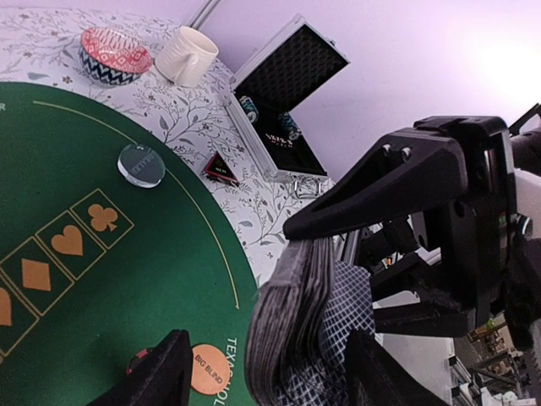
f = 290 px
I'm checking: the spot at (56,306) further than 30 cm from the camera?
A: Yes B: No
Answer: B
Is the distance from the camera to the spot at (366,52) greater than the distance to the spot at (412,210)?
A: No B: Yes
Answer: B
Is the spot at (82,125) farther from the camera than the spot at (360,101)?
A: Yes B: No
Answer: B
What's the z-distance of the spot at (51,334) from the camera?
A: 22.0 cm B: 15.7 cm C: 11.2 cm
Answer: B
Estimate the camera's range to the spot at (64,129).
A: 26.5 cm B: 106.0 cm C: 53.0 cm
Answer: A
